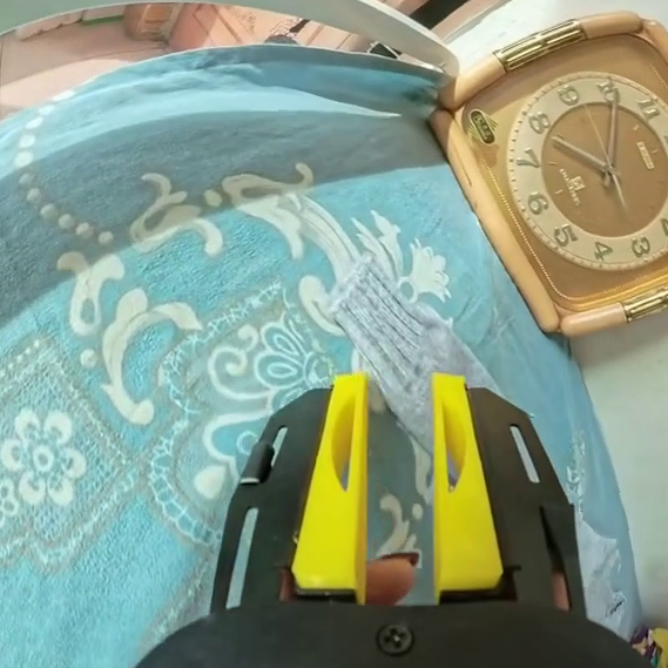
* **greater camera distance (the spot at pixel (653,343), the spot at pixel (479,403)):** the spot at pixel (653,343)
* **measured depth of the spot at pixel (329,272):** 19.4 centimetres
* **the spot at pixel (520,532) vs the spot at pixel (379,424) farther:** the spot at pixel (379,424)
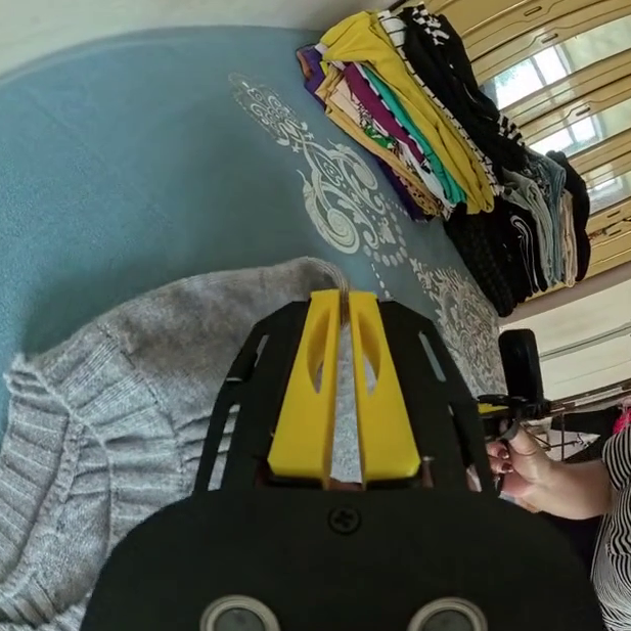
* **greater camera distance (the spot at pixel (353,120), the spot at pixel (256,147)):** the spot at pixel (353,120)
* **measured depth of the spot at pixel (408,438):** 6.6 centimetres
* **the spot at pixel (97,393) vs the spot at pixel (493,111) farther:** the spot at pixel (493,111)
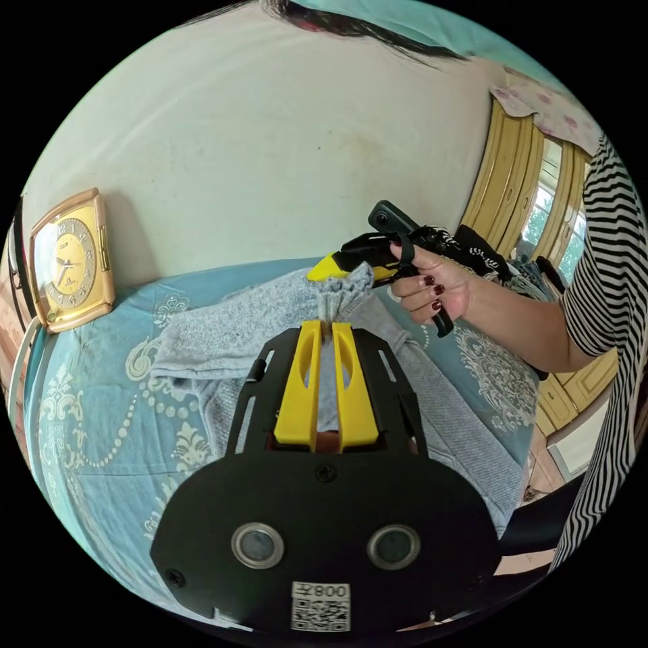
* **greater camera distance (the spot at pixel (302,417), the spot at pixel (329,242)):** the spot at pixel (329,242)
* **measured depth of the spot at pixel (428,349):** 39.8 centimetres
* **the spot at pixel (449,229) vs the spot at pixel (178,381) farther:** the spot at pixel (449,229)
